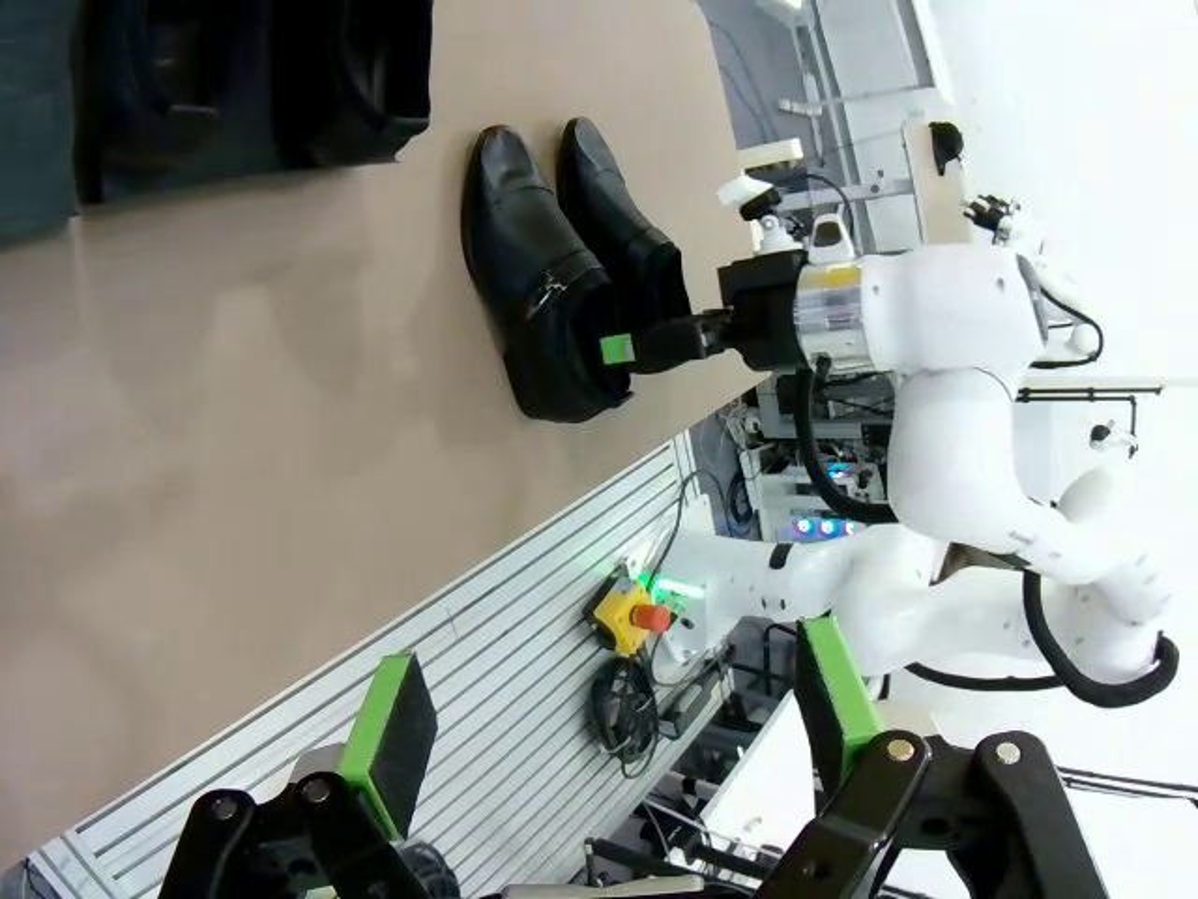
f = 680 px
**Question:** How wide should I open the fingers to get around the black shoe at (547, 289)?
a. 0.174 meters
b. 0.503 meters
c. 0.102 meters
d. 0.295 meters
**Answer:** c

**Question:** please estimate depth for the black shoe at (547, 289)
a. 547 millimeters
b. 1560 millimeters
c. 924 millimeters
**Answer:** a

